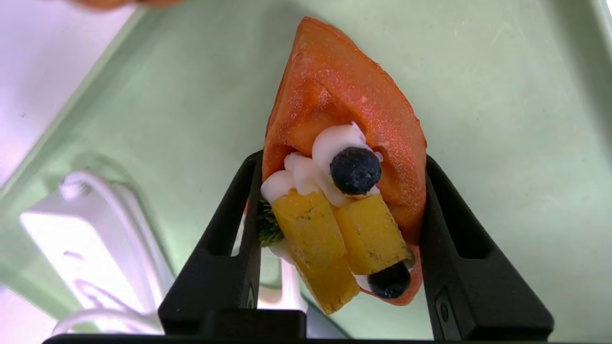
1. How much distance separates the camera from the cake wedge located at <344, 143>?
Somewhere near 0.088 m.
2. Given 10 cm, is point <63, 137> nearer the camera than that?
No
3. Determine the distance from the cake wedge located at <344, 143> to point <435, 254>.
They're about 0.042 m apart.
